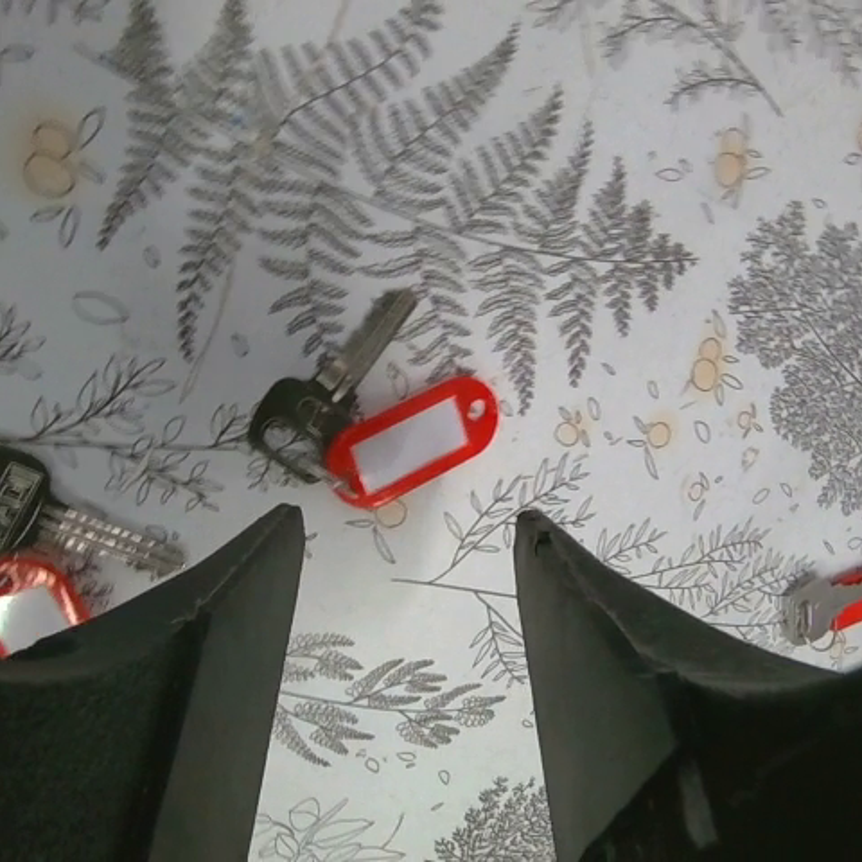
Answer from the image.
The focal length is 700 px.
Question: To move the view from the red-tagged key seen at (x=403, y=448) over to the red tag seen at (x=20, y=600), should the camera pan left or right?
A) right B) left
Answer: B

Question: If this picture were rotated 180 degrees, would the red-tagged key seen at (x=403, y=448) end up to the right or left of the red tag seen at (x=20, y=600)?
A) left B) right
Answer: A

